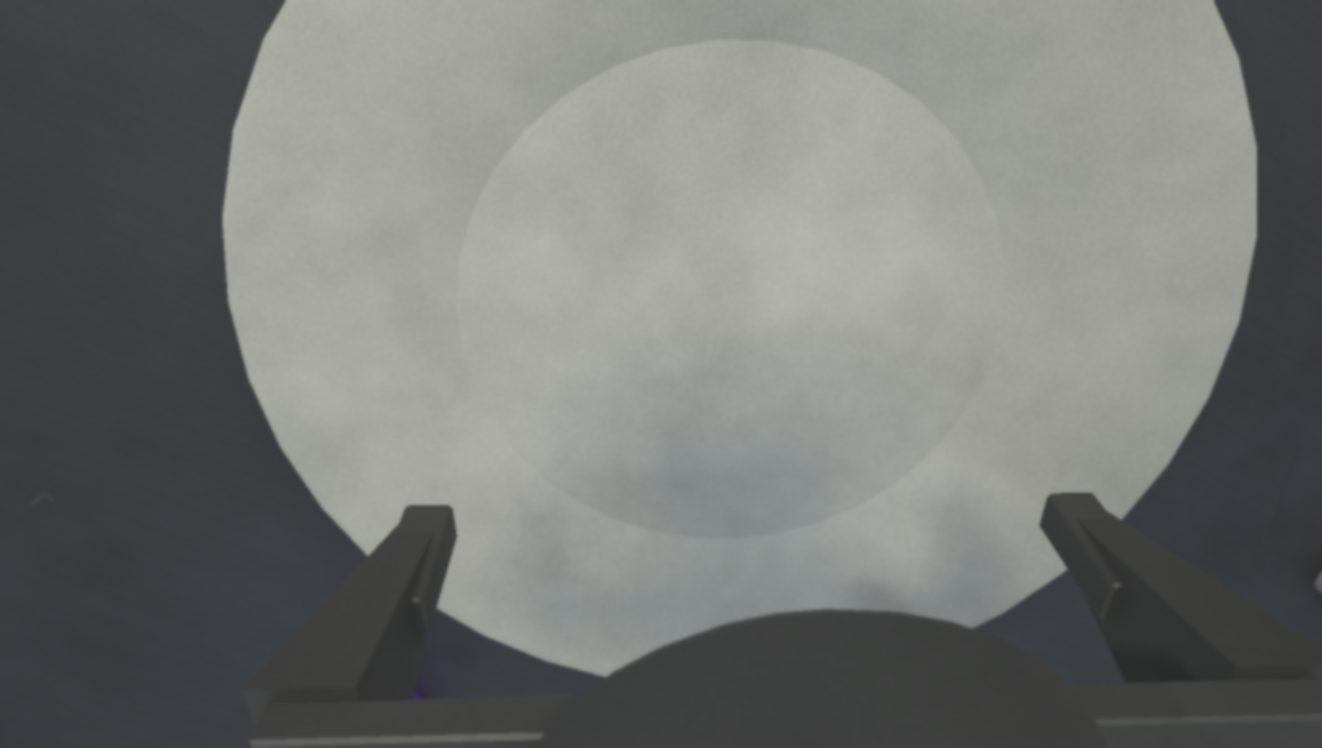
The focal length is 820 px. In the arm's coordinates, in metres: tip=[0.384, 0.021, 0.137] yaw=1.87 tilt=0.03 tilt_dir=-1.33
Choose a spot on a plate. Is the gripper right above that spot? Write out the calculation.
Plate: pixel (735, 290)
Going straight down, the gripper lands at: (723, 314)
Offset right in the image ≈ 0.002 m
Offset up in the image ≈ 0.007 m
Image right, in the arm's axes = (cos(yaw), sin(yaw)) = (cos(1.87), sin(1.87)) = (-0.295, 0.956)
Image up, in the arm's axes = (-sin(yaw), cos(yaw)) = (-0.956, -0.295)
Move = offset right × image right + offset up × image up = 0.002 × (-0.295, 0.956) + 0.007 × (-0.956, -0.295) = (-0.007, 0.000) m
Goal = tip + move = (0.384, 0.021) + (-0.007, 0.000) = (0.377, 0.021) m
Distance to move = √((-0.007)² + 0.000²) = 0.007 m
Lined up (within 0.02 m)? 0.007 < 0.02, so yes
